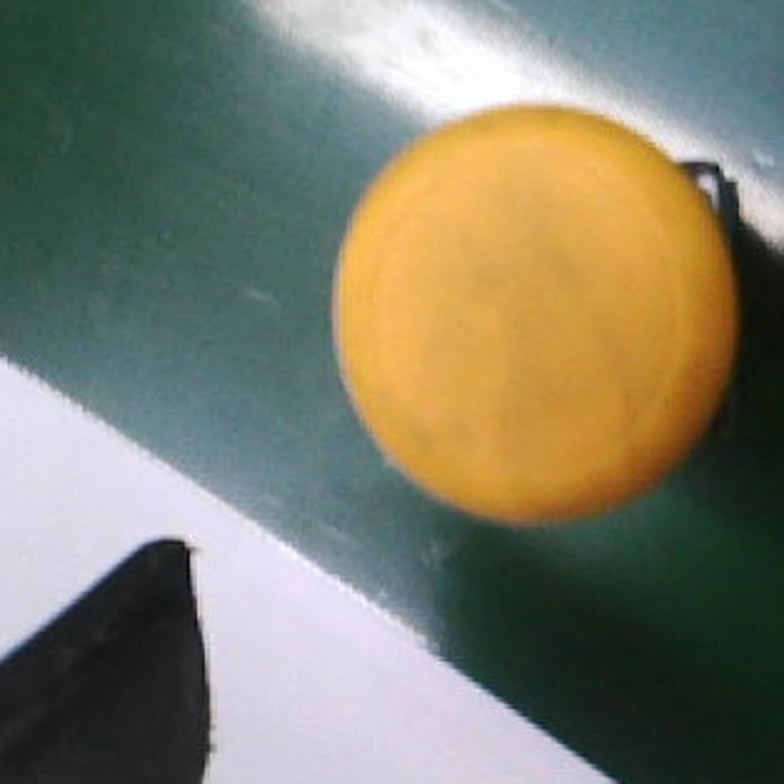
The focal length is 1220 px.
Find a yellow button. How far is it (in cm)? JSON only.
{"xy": [538, 308], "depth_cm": 10.7}
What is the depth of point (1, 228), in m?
0.206
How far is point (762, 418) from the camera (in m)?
0.181
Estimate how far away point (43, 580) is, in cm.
28.1
